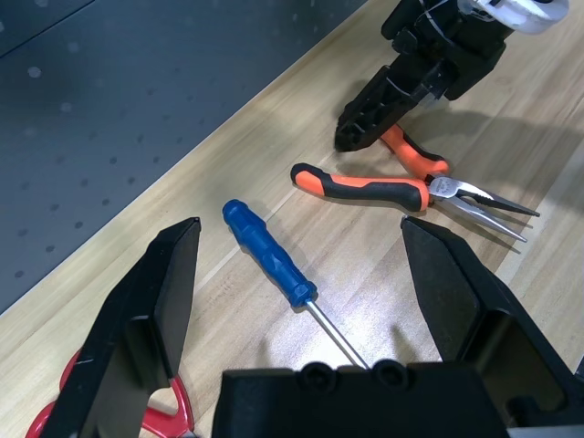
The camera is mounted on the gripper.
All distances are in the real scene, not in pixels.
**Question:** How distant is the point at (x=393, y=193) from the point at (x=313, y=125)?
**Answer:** 9.7 centimetres

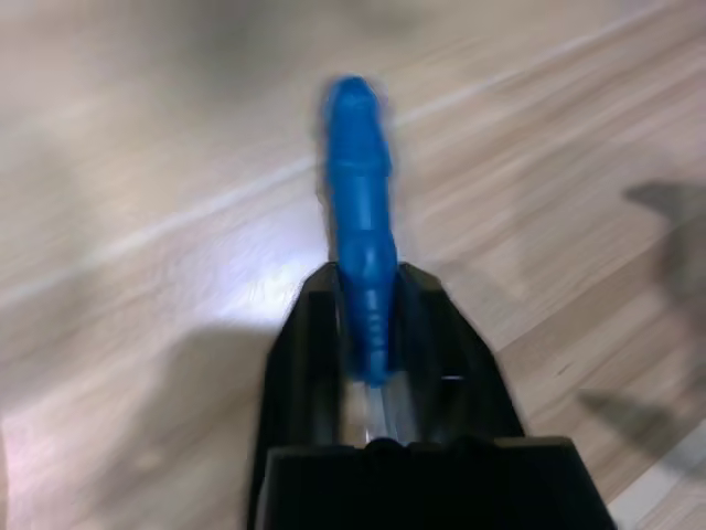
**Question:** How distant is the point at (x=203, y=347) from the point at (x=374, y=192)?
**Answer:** 6.9 centimetres

